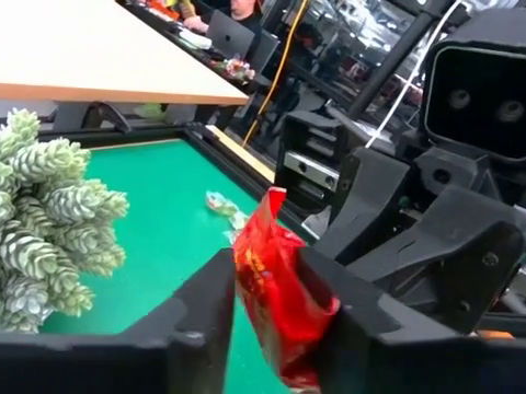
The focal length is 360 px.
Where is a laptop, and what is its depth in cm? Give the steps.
Position in the image: (231, 36)
Endpoints: (209, 25), (247, 50)
Apparent size = sqrt((247 - 209)^2 + (50 - 25)^2) = 45 px
Real size: about 28.5 cm
Depth = focal length * real size / apparent size = 360 * 28.5 / 45 = 228.0 cm
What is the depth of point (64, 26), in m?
0.763
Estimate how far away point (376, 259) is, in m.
0.126
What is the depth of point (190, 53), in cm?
178.3
